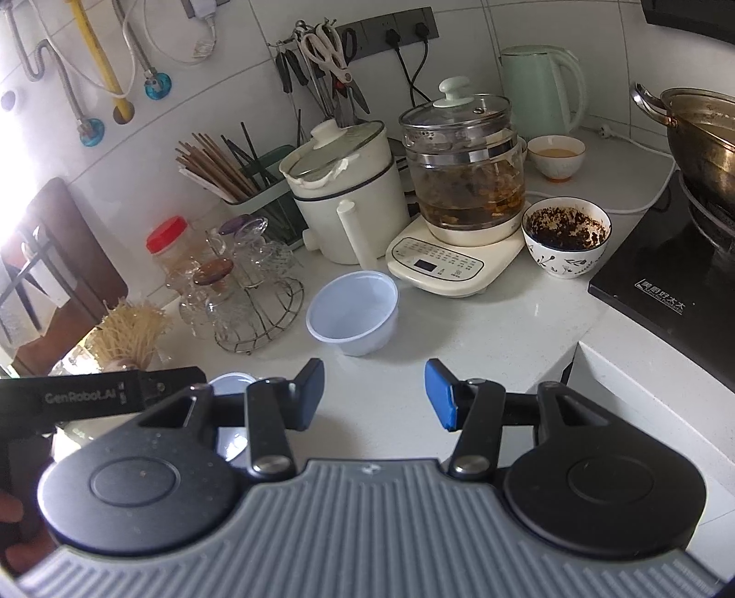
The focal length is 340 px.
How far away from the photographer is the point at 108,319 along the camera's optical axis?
441mm

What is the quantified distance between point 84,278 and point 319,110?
22.65 inches

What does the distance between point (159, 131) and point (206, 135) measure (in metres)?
0.104

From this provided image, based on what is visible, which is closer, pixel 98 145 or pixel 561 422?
pixel 561 422

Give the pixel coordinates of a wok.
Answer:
(703, 137)

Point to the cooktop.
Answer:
[665,280]

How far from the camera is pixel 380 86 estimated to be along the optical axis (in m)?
0.685

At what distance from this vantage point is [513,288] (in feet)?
1.347

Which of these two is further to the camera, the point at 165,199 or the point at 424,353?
the point at 165,199

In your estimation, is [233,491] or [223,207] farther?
[223,207]

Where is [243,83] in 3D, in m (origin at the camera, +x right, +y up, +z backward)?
(-0.252, 0.388, -0.547)

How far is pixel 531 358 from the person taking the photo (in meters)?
0.331

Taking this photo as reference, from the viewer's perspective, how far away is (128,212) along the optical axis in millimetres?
540

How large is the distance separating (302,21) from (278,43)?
3.16 inches

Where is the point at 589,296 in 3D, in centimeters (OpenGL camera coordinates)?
(27.2, -1.9, -35.9)

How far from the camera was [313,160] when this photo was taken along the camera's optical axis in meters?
0.457

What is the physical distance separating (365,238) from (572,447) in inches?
16.32

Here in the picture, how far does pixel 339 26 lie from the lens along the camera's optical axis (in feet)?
1.867

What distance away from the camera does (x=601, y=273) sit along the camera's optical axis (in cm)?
36.1
